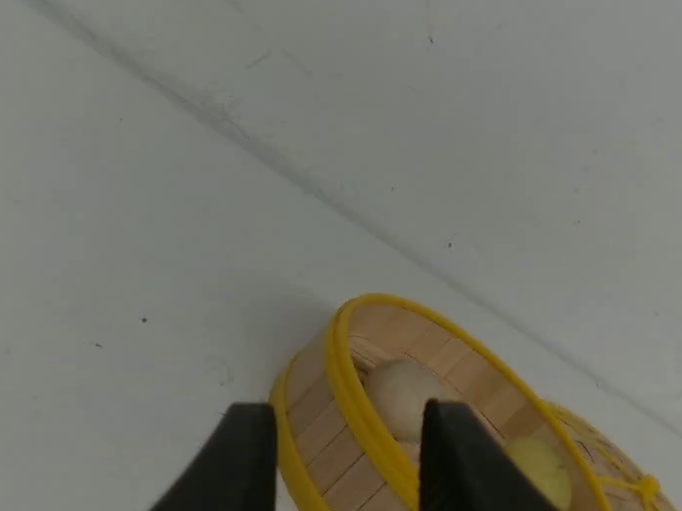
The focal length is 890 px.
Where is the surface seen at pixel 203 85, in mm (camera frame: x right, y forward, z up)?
(-122, 786, 152)

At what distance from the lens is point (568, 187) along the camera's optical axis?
865mm

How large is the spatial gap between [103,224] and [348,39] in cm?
31.2

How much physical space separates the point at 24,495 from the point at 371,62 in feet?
1.710

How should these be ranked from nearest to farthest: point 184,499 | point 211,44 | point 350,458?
point 184,499 < point 350,458 < point 211,44

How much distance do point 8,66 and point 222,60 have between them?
197 millimetres

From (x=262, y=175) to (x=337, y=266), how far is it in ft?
0.376

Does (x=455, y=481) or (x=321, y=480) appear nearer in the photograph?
(x=455, y=481)

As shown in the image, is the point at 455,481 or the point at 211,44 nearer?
the point at 455,481

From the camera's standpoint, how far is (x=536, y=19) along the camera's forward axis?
77.1cm

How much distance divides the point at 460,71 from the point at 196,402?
0.433m

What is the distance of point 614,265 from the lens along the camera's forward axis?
0.918 m

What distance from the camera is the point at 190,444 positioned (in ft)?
1.499

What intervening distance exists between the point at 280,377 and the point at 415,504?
5.00 inches

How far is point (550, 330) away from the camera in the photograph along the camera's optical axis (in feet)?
3.145

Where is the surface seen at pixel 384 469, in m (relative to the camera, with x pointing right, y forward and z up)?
(0.022, 0.456, -0.109)

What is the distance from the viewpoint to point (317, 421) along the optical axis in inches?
19.17

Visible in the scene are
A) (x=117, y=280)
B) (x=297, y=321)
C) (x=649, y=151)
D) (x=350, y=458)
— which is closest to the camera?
(x=350, y=458)

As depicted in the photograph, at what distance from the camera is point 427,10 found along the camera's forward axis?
760mm

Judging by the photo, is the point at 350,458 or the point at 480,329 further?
the point at 480,329

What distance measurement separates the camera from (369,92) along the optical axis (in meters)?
0.799

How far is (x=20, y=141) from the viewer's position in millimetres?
569

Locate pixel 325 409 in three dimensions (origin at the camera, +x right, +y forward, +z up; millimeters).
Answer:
(-8, 485, -84)
